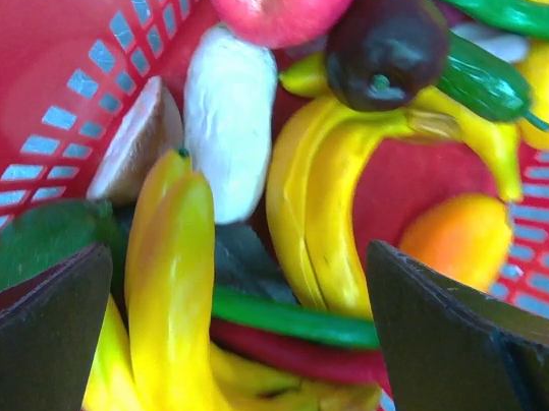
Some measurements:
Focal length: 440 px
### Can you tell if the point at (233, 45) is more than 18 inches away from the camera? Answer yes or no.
No.

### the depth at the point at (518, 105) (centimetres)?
25.2 centimetres.

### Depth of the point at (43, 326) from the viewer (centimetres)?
9.5 centimetres.

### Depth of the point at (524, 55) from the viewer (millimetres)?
279 millimetres.

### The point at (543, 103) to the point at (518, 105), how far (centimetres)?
3.1 centimetres.

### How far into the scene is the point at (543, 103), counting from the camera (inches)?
10.7 inches.

